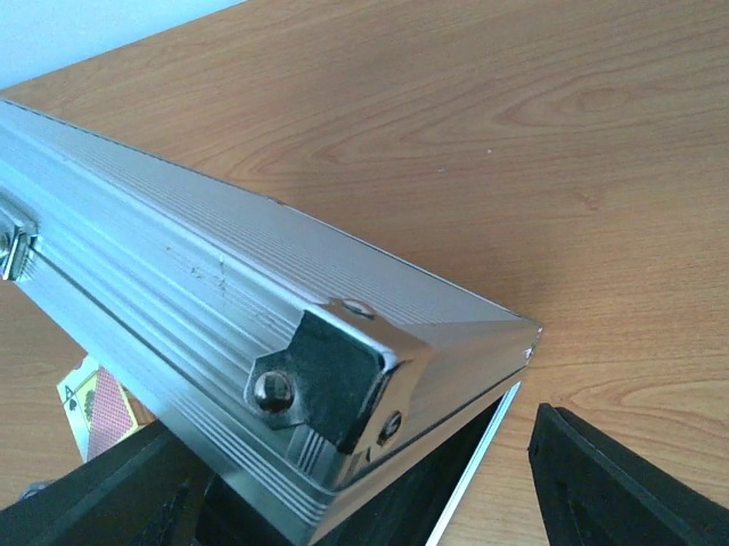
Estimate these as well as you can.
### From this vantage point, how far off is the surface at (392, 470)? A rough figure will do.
About 8 centimeters

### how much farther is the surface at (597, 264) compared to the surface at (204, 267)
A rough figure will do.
About 20 centimeters

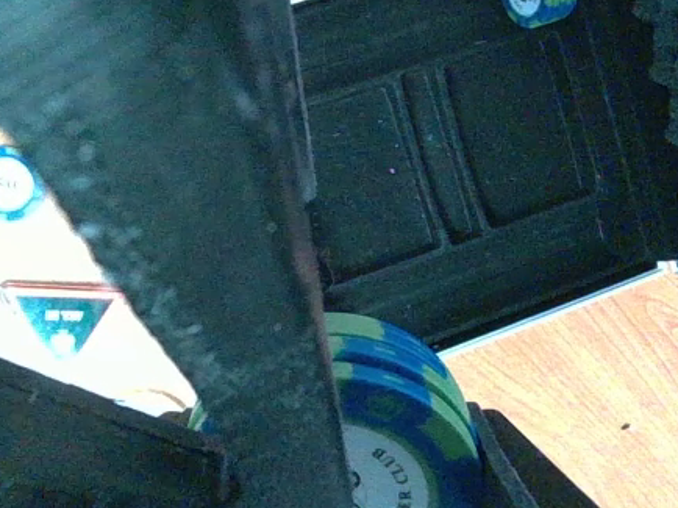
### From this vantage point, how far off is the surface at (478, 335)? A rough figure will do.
About 34 centimeters

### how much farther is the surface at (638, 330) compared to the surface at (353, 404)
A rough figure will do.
About 32 centimeters

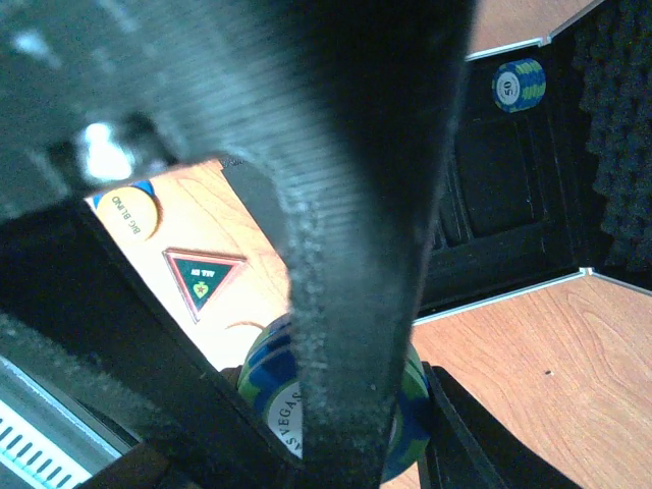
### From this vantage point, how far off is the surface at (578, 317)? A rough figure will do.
About 39 centimeters

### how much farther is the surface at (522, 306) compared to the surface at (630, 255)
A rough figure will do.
About 8 centimeters

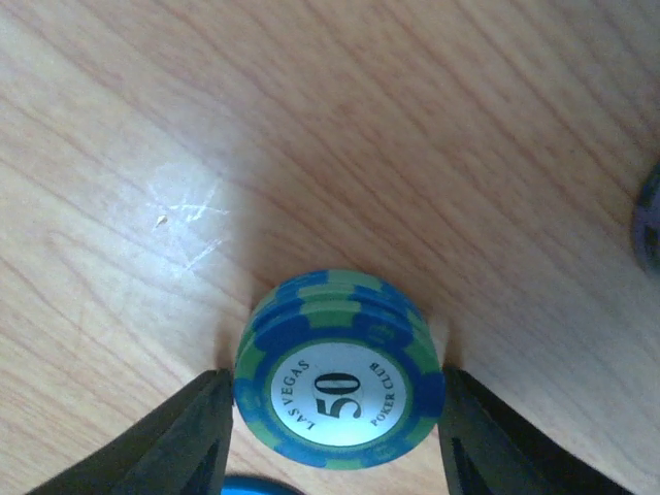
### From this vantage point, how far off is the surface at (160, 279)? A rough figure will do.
About 9 centimeters

